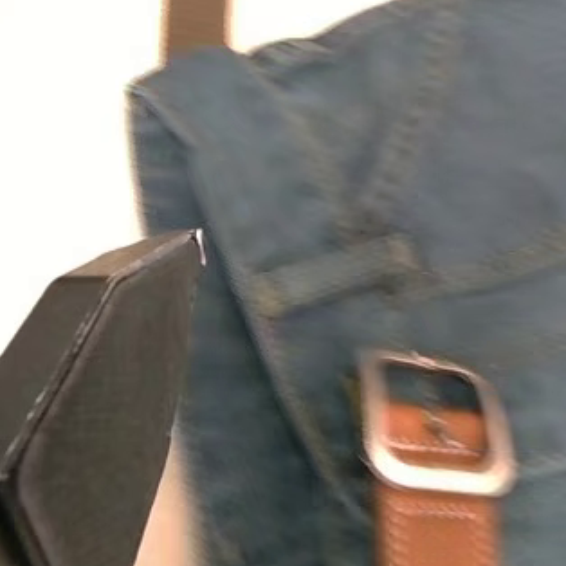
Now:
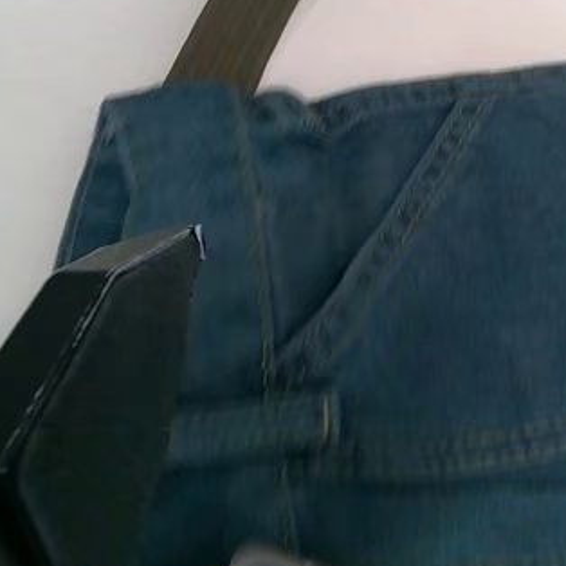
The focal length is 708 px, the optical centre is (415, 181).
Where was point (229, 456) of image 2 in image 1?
[332, 301]
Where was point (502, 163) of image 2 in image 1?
[486, 37]
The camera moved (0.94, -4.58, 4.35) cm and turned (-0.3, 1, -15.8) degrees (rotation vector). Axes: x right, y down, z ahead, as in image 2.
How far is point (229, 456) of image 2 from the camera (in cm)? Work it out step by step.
In image 1: (332, 301)
Lens distortion: small
Without the rotation = (332, 301) rotated by (0.3, -1, 15.8) degrees = (291, 269)
Disparity in y = 269 - 456 = -187 px
Pixels from centre = 269 - 181 = 88 px
Depth = (focal length * move down - pixels from centre * move ahead) / disparity = (708 * (-4.58) - 88 * 4.35) / (-187) = (-3242.64 - 382.8) / (-187) = -3625.44 / (-187) = 19.4 cm
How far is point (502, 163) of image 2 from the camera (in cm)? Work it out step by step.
In image 1: (486, 37)
Lens distortion: small
Without the rotation = (486, 37) rotated by (0.3, -1, 15.8) degrees = (511, 57)
Disparity in y = 57 - 163 = -106 px
Pixels from centre = 57 - 181 = -124 px
Depth = (focal length * move down - pixels from centre * move ahead) / disparity = (708 * (-4.58) - (-124) * 4.35) / (-106) = (-3242.64 - (-539.4)) / (-106) = -2703.24 / (-106) = 25.5 cm
